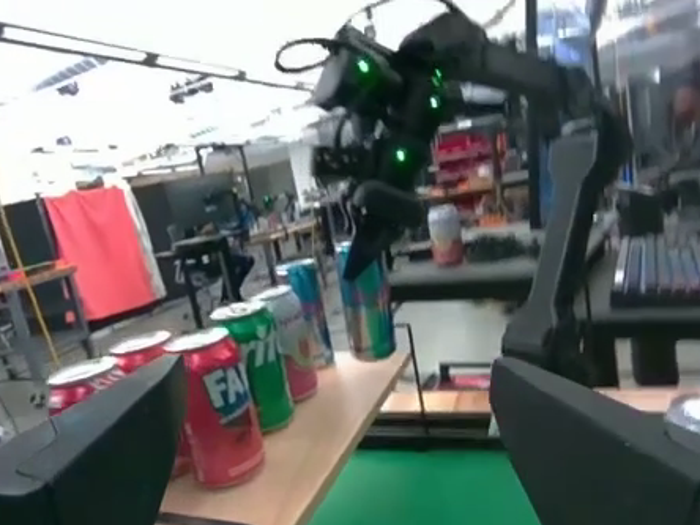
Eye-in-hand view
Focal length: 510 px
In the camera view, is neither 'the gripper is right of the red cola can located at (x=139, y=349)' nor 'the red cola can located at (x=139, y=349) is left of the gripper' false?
Yes

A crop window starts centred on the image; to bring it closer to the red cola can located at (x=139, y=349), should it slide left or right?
Left

